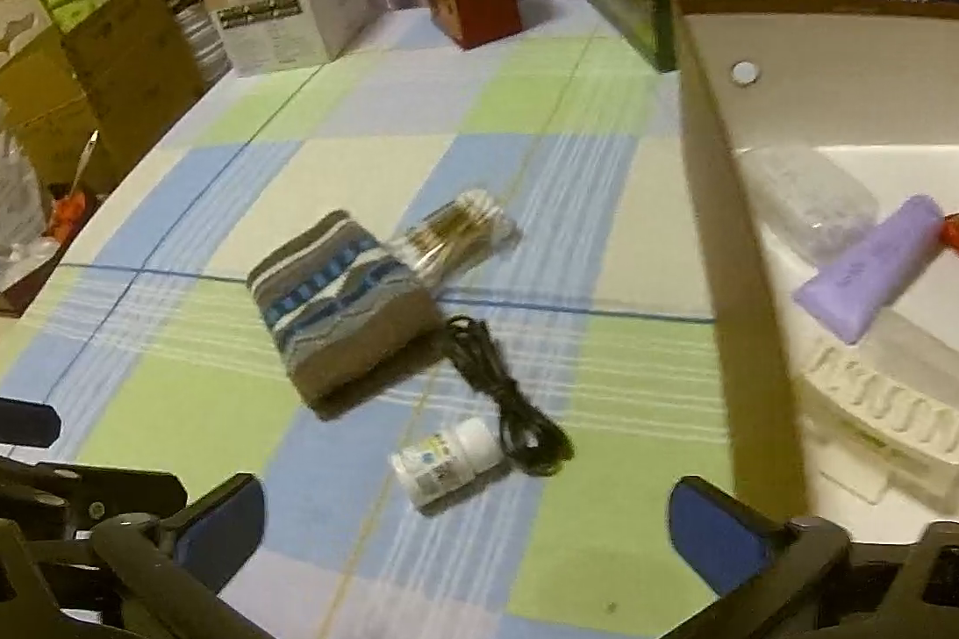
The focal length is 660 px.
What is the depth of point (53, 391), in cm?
41.9
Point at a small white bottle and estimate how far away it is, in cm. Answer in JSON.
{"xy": [440, 463], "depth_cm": 28.9}
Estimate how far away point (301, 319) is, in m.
0.380
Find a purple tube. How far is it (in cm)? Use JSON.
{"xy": [850, 290], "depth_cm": 30.9}
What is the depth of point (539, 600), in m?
0.259
